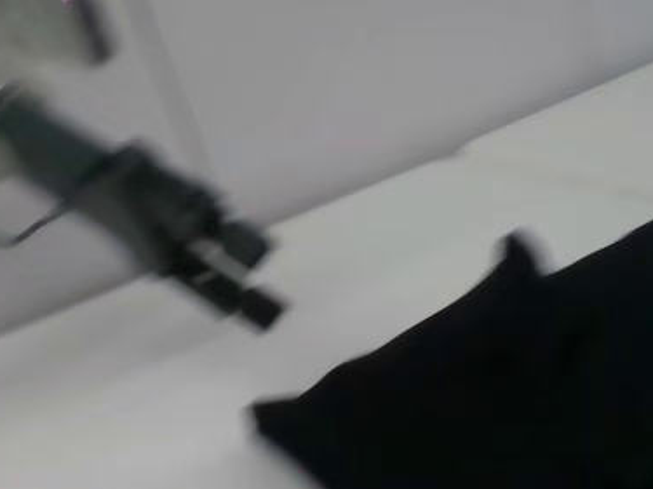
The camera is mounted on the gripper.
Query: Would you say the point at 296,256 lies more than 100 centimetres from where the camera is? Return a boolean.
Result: False
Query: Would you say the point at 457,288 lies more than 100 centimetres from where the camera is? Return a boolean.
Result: False
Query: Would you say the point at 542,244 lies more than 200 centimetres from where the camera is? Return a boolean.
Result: False
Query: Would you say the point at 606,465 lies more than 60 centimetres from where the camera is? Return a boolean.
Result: False
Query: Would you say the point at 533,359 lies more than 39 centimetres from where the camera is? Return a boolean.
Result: True
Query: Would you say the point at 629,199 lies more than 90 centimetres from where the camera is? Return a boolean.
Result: False
